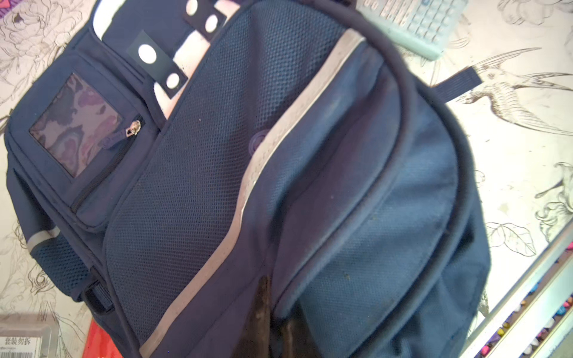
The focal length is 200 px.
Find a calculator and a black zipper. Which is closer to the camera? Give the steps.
Calculator: at (418, 24), depth ≈ 24.5 cm
Black zipper: at (96, 182), depth ≈ 20.8 cm
Depths: 20.8 < 24.5
Answer: black zipper
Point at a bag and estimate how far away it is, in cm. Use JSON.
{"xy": [279, 213], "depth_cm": 8.8}
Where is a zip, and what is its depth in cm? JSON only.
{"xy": [130, 132], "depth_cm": 20.6}
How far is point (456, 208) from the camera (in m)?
0.07
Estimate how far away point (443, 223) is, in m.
0.07
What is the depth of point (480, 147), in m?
0.24
